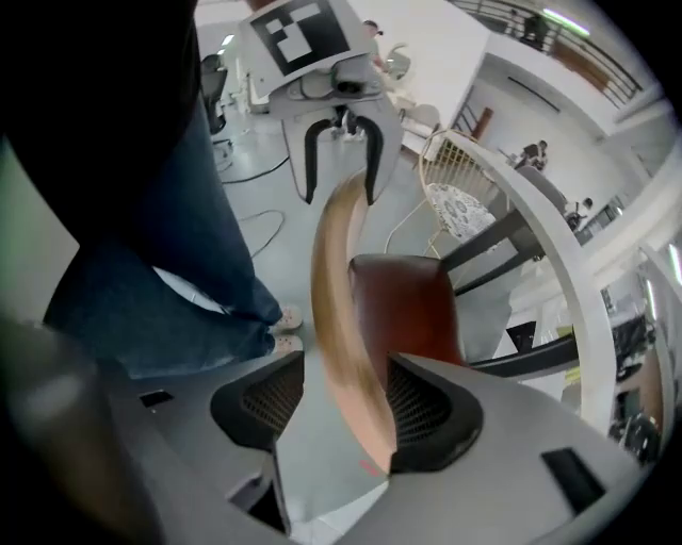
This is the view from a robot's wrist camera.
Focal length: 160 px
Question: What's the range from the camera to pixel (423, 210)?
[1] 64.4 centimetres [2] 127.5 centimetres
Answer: [2]

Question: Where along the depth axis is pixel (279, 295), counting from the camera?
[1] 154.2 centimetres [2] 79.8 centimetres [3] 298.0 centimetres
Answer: [2]

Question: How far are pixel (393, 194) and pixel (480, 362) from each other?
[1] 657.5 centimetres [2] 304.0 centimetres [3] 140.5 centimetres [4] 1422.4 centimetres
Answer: [3]

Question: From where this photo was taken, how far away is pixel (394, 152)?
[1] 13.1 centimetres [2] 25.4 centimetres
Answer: [1]

